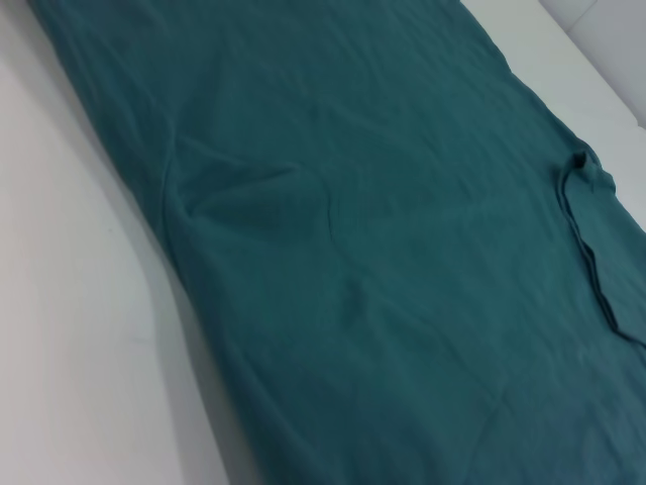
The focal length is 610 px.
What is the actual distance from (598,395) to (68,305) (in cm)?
28.9

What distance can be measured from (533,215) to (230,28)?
0.812 feet

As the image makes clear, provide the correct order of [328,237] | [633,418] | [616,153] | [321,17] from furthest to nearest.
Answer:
[616,153] → [321,17] → [633,418] → [328,237]

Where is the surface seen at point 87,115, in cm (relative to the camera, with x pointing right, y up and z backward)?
(-9.9, 5.7, -26.8)

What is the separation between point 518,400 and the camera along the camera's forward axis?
30.5cm

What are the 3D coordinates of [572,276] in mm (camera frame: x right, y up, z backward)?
(176, -20, -426)

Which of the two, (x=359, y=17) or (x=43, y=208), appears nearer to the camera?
(x=43, y=208)

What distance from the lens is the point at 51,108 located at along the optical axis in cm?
25.9

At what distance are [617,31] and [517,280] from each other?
67.9cm

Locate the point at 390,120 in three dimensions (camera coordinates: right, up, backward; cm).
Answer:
(5.0, 8.5, -41.6)

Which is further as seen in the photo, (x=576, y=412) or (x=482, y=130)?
(x=482, y=130)

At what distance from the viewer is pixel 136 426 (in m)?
0.195

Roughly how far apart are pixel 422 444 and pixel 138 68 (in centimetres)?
21.8

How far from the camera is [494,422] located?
0.932 ft

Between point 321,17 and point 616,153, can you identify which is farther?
point 616,153

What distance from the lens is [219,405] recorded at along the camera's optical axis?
8.49 inches

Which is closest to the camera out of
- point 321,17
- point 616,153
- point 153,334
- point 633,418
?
point 153,334

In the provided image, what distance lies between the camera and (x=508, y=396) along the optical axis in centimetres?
30.2

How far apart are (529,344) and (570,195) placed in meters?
0.209

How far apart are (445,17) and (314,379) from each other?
49.4 cm

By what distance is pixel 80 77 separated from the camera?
278 millimetres

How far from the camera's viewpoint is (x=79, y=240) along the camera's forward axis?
0.226m

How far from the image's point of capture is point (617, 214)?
53.6 centimetres
